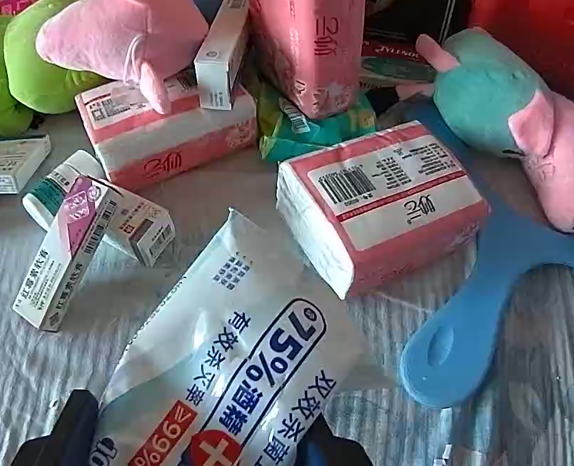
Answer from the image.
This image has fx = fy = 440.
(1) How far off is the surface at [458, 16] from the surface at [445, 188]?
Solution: Around 10.7 inches
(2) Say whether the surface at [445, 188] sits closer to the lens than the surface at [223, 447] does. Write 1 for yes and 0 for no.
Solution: 0
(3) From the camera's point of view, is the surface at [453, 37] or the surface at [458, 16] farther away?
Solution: The surface at [458, 16]
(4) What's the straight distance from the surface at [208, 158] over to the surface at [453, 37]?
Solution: Around 9.5 inches
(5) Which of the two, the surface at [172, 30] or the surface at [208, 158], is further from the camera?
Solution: The surface at [208, 158]
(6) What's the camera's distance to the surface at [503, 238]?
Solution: Around 12.0 inches
